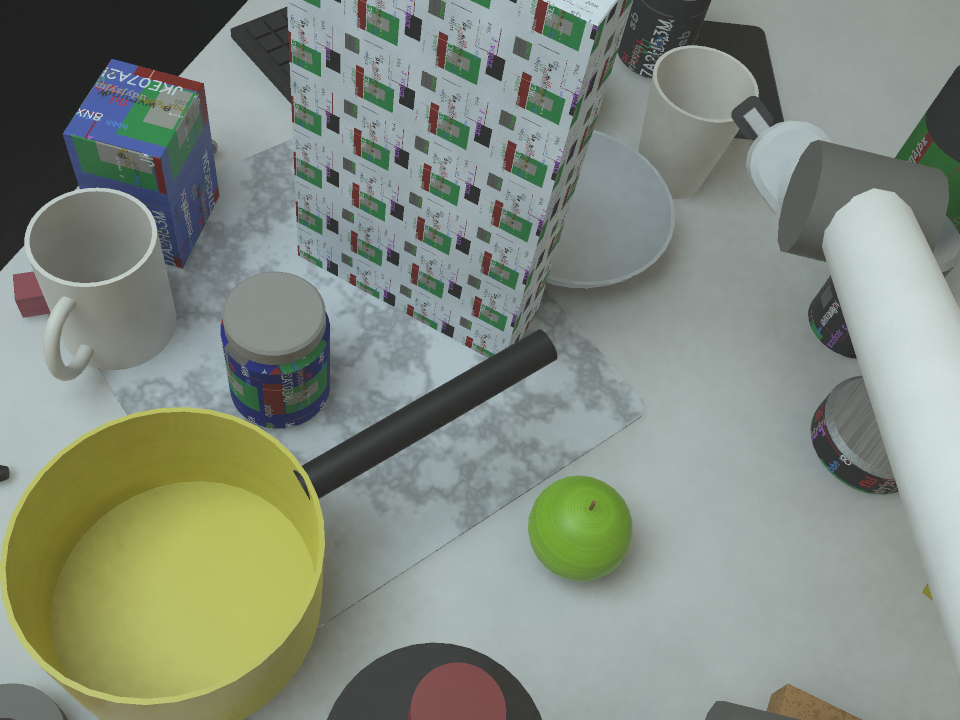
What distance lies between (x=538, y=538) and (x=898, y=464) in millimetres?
327

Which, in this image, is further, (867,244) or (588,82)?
(588,82)

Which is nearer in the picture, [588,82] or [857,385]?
[588,82]

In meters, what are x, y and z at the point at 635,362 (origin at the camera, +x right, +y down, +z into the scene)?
(0.119, 0.002, 0.768)

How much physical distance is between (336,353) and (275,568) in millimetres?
169

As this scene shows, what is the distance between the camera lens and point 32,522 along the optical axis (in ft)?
1.856

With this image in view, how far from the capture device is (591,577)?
639mm

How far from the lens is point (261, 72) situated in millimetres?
879

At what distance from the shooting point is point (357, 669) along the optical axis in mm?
621

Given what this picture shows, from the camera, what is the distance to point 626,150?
2.706 ft

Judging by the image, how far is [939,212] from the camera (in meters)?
0.452

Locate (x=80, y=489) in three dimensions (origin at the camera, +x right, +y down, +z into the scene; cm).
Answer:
(-24.0, 7.8, 60.4)

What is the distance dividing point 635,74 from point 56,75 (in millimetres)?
1489

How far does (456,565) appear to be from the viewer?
665mm

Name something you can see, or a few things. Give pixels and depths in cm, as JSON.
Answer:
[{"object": "box", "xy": [149, 149], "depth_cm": 65.9}, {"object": "cube", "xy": [29, 295], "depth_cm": 70.2}]

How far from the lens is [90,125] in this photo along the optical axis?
0.663 meters

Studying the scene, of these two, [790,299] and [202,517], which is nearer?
[202,517]

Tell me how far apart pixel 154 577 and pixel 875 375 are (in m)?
0.453
